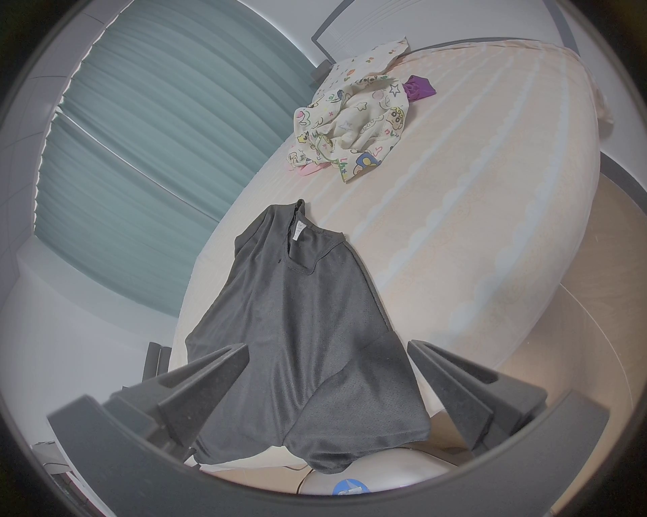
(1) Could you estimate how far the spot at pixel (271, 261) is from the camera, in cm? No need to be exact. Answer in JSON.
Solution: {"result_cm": 32}
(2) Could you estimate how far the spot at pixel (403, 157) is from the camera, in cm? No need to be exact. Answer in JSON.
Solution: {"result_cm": 23}
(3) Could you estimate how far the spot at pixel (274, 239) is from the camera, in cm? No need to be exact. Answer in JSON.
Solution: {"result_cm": 34}
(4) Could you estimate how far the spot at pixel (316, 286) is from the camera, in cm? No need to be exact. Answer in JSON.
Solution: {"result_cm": 21}
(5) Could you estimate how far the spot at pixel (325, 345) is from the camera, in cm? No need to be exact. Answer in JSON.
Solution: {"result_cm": 17}
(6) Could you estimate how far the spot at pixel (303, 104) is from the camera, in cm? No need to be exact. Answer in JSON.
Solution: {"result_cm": 128}
